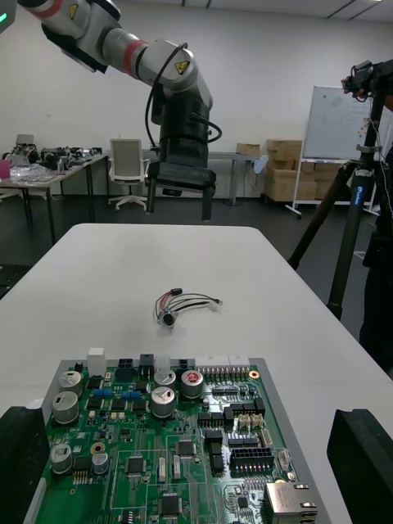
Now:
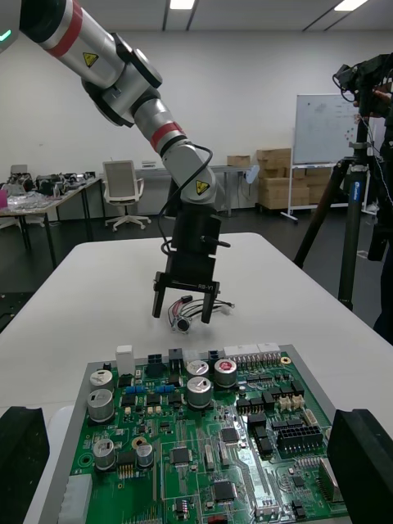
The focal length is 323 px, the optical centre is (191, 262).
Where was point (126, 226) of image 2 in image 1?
[129, 206]
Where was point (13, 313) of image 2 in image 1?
[9, 285]
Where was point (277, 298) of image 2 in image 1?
[266, 299]
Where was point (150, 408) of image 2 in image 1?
[113, 414]
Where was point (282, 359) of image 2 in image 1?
[251, 373]
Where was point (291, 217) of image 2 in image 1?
[296, 211]
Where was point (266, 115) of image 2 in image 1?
[280, 105]
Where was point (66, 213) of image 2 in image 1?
[70, 188]
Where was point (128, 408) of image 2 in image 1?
[92, 412]
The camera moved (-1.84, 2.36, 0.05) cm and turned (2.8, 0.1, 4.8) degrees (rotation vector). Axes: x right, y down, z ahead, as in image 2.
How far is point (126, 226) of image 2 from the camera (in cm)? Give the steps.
Match in image 1: (129, 206)
Lens distortion: small
With the camera's turn undone = (129, 206) rotated by (-2.8, -0.1, -4.8) degrees = (125, 227)
Parallax in x = 125 - 126 = -1 px, too small to triangulate
Estimated depth ≈ 459.5 cm
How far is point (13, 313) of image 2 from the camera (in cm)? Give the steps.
Match in image 1: (9, 285)
Lens distortion: small
With the camera's turn undone = (9, 285) rotated by (-2.8, -0.1, -4.8) degrees = (10, 316)
Parallax in x = 10 - 13 = -3 px, too small to triangulate
Estimated depth ≈ 192.3 cm
